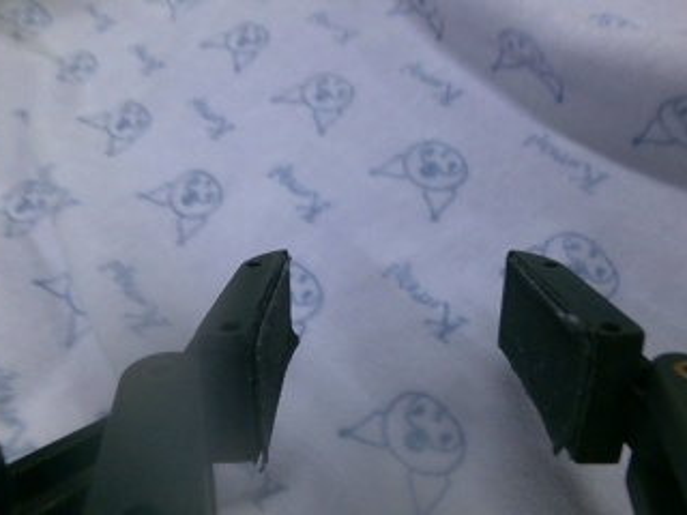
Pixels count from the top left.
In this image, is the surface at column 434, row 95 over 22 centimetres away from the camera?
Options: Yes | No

No

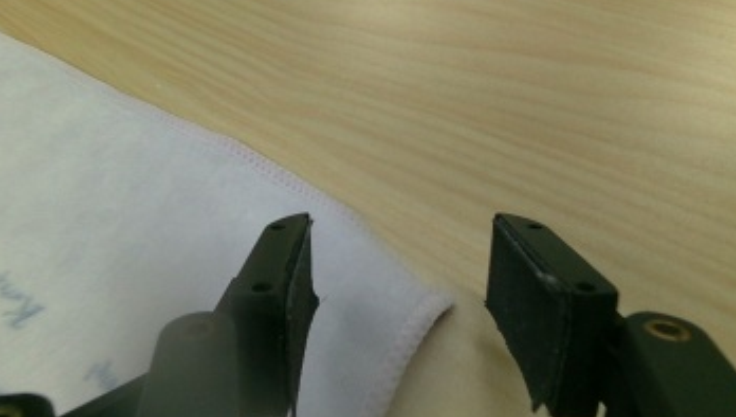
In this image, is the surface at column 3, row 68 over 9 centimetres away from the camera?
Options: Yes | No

Yes

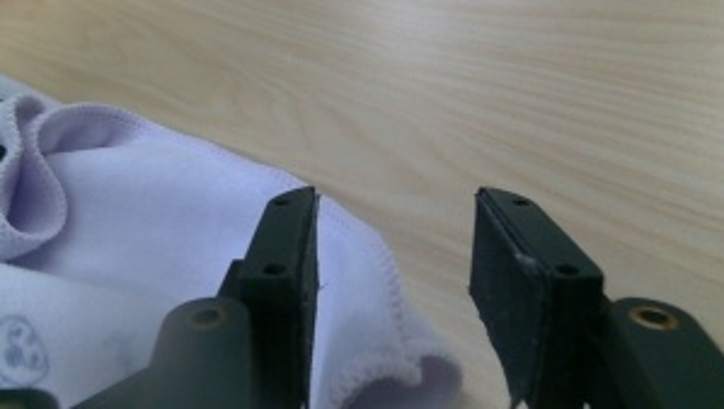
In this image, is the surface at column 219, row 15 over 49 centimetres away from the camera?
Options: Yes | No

No

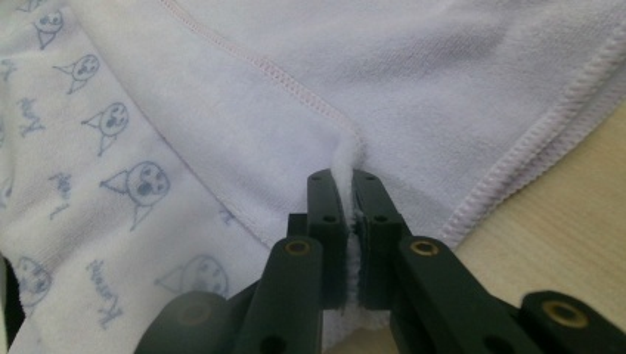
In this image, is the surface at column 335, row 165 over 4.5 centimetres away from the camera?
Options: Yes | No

Yes

